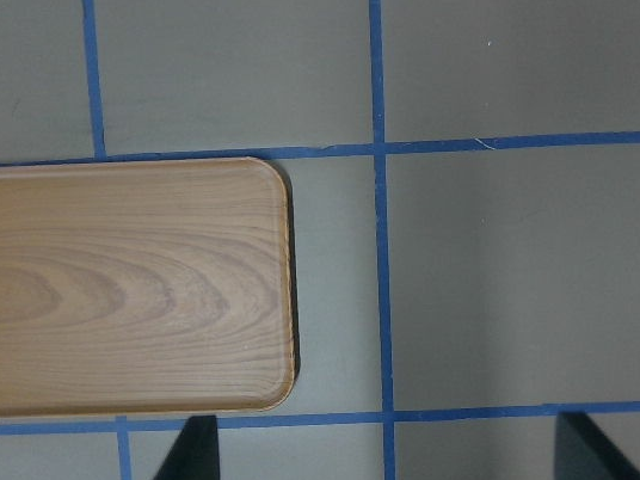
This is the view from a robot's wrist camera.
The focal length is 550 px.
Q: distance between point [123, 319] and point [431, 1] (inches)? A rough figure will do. 15
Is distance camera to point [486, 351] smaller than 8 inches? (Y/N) N
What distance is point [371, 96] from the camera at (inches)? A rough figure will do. 19
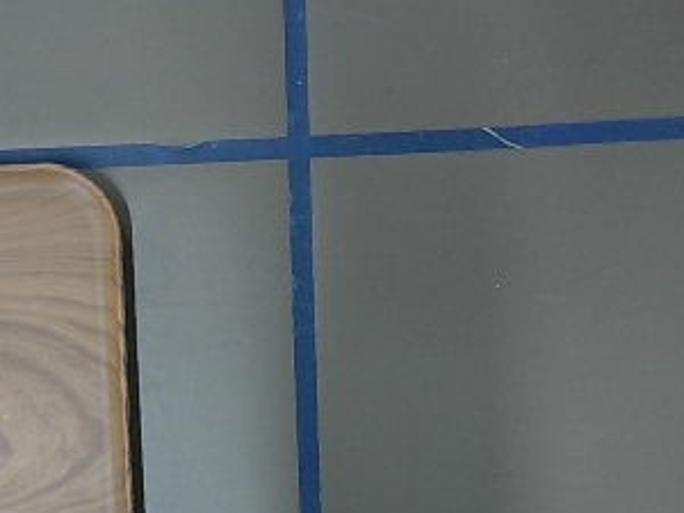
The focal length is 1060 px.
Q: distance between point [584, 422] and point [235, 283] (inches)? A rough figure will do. 7
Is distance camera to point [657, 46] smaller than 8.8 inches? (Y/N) N
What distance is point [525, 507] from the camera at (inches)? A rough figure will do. 20
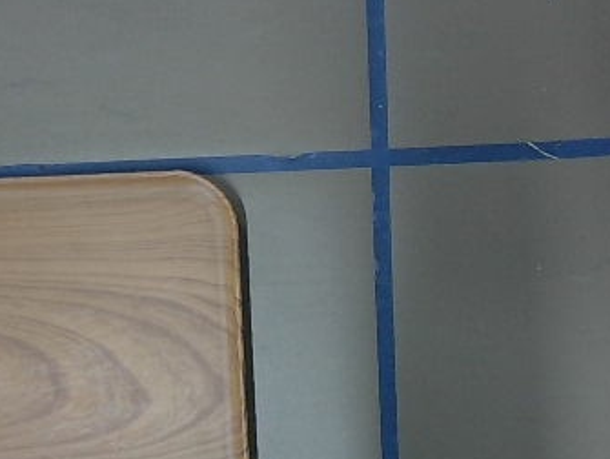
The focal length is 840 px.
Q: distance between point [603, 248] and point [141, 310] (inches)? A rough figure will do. 11
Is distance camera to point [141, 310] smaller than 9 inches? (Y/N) N
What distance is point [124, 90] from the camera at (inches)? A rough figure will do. 19
